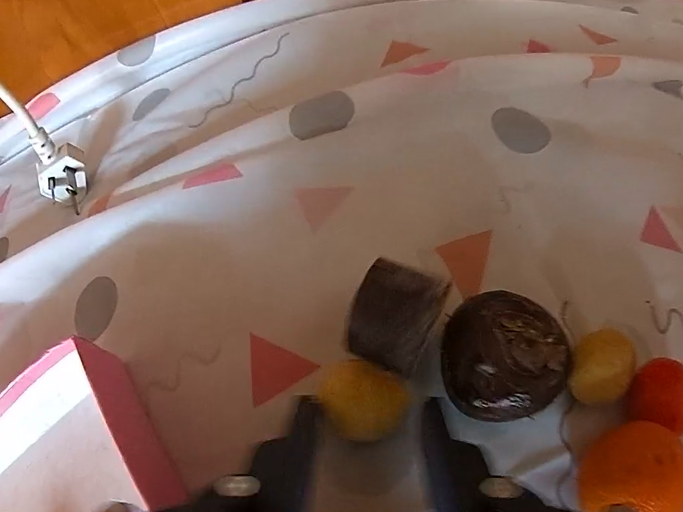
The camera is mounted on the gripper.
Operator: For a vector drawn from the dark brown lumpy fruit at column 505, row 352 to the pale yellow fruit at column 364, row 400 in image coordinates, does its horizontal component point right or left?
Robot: left
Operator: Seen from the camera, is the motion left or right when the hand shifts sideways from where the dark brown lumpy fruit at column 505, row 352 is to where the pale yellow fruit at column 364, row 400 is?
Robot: left
